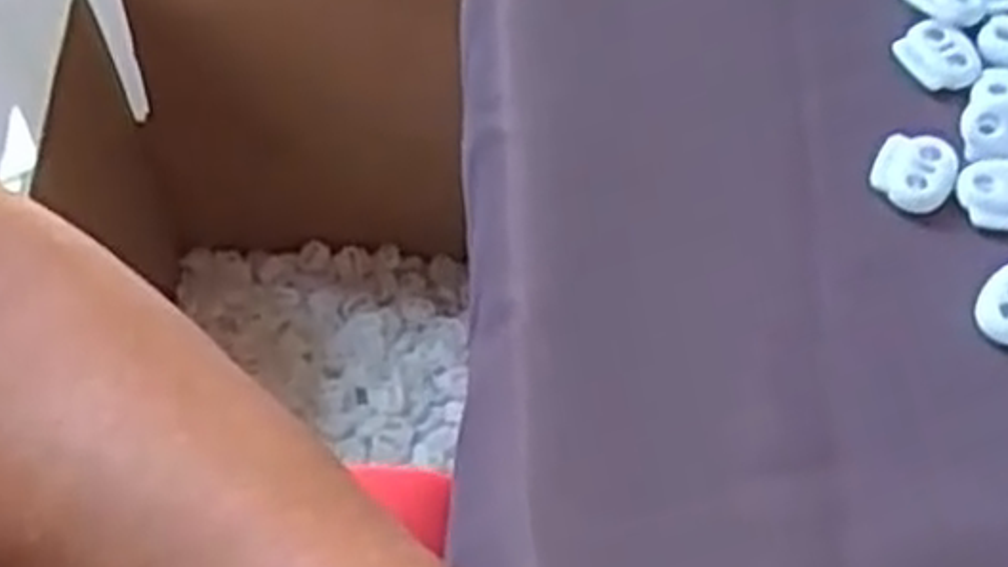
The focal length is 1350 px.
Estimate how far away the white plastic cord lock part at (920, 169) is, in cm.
33.5
